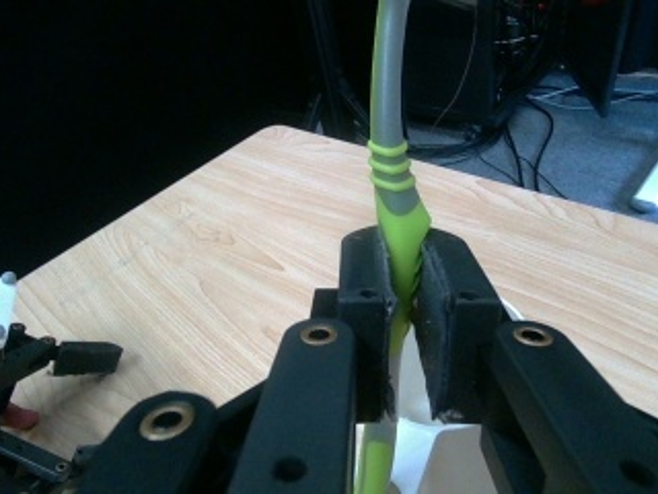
Which is further off, the toothbrush at pixel (404,213) or the point at (132,126)?
The point at (132,126) is deeper.
Camera-to-point at (313,44) range? Use cm.
Around 136.2 cm.
What's the depth to the point at (299,134)? Use cm.
It's roughly 59.1 cm from the lens.
Who's farther from the camera here, the point at (469,223) or the point at (453,377)?
the point at (469,223)
How far is the point at (132,126) located from the point at (293,285)? Use cm.
That's roughly 80.8 cm.
What's the depth of the point at (118,305) in this frame? Use cm.
Approximately 40.9 cm.
